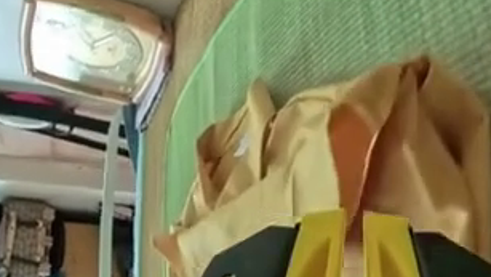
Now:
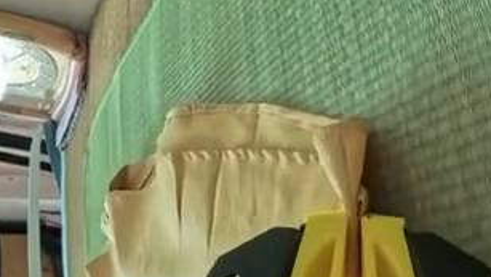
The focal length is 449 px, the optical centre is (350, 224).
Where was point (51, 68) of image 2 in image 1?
[137, 50]
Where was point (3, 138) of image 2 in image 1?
[81, 121]
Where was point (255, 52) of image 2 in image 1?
[370, 0]
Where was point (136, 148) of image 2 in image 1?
[231, 110]
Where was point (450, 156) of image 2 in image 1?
out of view
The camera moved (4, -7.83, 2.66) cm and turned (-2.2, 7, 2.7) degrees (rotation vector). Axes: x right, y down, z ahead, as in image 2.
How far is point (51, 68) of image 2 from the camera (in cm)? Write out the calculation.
Same point in image 1: (137, 50)
Lens distortion: too large to triangulate
Depth by eye: about 98.5 cm
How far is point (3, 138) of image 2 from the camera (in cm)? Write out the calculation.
Same point in image 1: (81, 121)
Lens distortion: too large to triangulate
Depth by eye: about 127.0 cm
